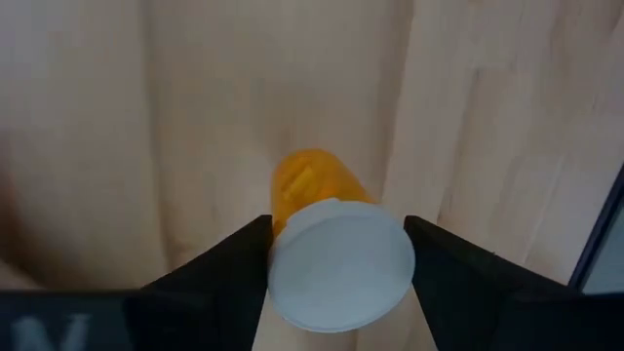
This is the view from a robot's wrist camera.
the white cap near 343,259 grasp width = 4.2 centimetres
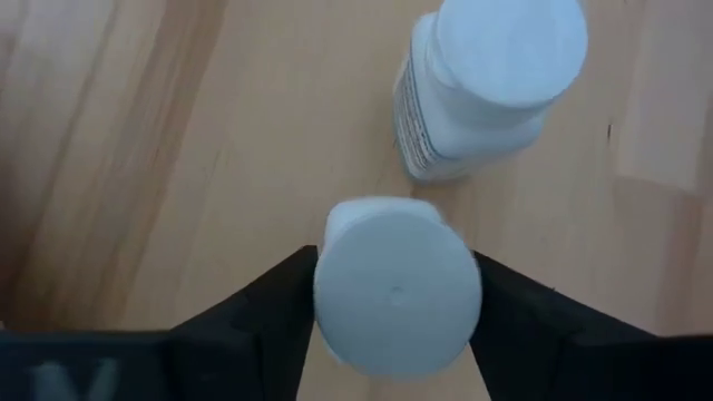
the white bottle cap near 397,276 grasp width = 3.8 centimetres
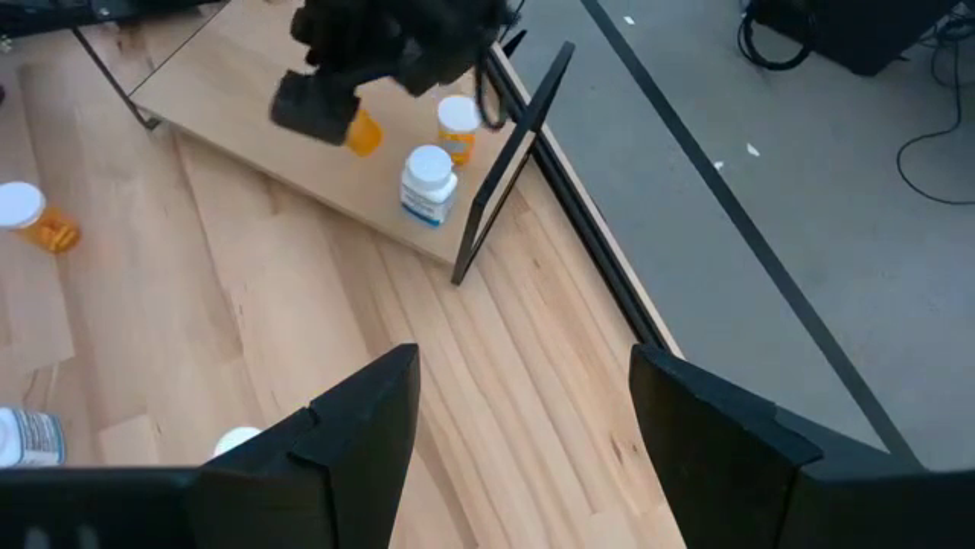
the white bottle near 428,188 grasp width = 5.2 centimetres
